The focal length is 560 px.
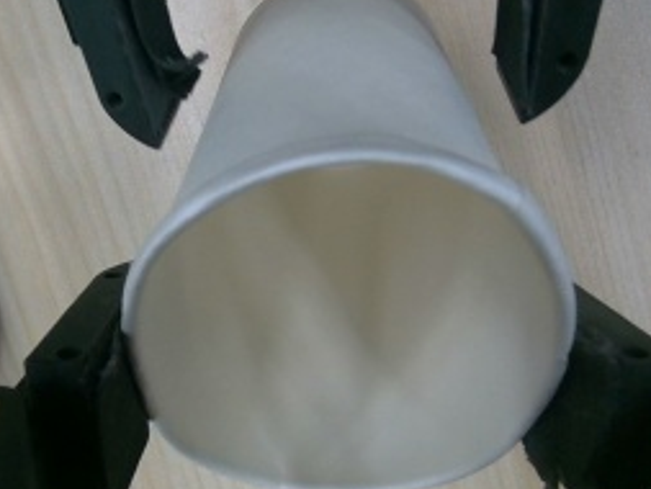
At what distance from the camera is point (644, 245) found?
0.604ft

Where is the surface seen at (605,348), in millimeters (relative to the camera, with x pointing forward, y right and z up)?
(66, 32, -12)

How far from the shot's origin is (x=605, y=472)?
6.9 centimetres

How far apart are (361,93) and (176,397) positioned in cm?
4.6

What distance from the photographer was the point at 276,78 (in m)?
0.072

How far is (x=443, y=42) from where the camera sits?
18.1 cm

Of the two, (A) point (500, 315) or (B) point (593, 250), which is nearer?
(A) point (500, 315)

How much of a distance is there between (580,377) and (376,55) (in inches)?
1.88

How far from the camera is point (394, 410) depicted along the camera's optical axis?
0.081 m

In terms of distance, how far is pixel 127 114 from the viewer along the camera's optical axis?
98 millimetres

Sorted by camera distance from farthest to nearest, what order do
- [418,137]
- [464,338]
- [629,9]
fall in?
[629,9] → [464,338] → [418,137]

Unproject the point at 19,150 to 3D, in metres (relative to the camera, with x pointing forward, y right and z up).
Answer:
(0.204, -0.117, 0.036)

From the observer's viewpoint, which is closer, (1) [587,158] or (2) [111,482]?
(2) [111,482]

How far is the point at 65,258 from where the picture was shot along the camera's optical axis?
0.684 ft

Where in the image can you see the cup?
(351, 268)

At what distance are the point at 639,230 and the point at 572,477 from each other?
0.437ft

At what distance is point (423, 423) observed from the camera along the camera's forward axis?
80mm

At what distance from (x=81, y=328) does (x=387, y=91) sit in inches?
1.86
